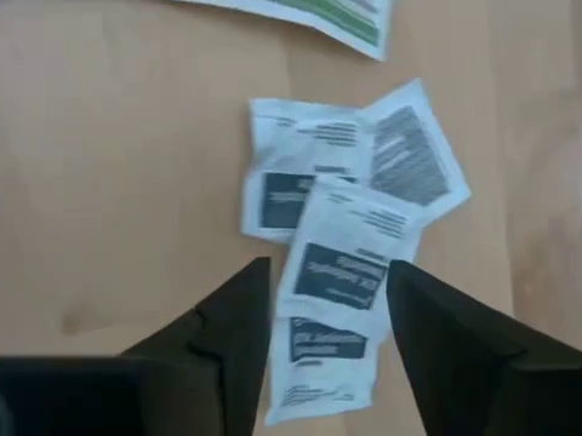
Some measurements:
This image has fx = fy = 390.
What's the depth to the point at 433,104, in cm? 16.3 cm
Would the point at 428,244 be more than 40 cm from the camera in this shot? no
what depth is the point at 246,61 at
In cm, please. 14.0 cm
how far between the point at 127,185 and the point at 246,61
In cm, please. 6.0 cm
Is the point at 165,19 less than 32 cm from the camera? yes
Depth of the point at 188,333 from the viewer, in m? 0.066 m
